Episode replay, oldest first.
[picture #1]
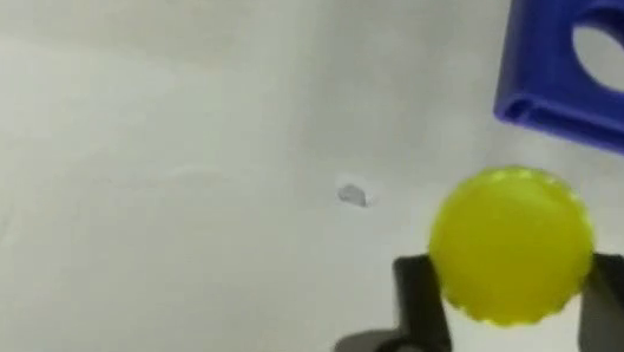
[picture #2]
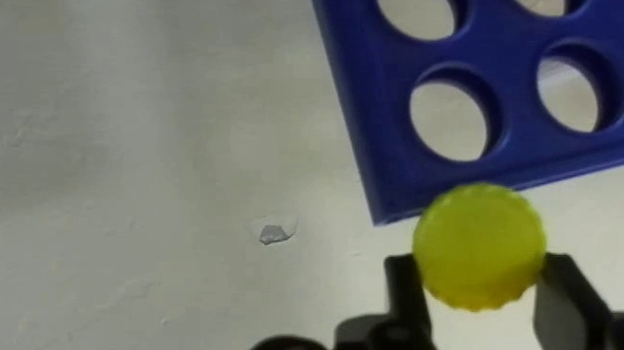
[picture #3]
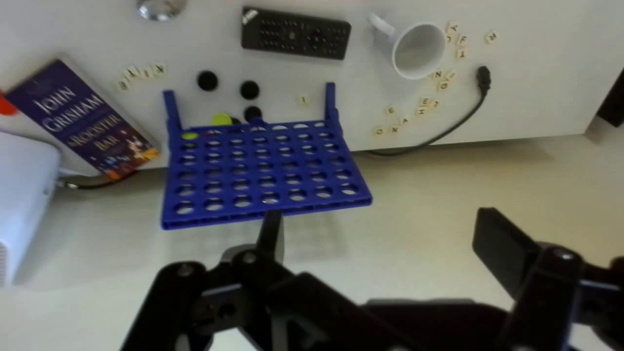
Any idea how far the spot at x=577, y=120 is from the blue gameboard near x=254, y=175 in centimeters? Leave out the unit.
76.0
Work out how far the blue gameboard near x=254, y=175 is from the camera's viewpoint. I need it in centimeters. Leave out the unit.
46.7
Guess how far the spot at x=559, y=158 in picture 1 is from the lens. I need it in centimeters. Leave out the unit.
38.8
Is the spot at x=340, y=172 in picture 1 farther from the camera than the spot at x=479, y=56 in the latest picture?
No
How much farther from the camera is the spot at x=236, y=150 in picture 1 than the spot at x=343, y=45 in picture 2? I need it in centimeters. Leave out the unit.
18.7
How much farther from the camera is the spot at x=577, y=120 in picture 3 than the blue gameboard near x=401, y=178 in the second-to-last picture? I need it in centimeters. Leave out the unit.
64.3
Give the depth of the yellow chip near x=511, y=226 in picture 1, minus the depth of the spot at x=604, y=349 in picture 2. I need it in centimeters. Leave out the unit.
3.4
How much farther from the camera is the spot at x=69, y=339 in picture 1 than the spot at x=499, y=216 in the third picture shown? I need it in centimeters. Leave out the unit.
17.4
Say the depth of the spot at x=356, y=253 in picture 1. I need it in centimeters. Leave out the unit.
35.3
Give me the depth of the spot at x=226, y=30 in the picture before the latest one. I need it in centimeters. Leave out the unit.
33.2
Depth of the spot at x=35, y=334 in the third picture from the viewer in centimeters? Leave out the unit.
45.9
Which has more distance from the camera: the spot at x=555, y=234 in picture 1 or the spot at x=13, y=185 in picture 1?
spot at x=13, y=185 in picture 1
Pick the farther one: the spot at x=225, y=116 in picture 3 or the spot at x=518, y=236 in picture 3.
spot at x=225, y=116 in picture 3
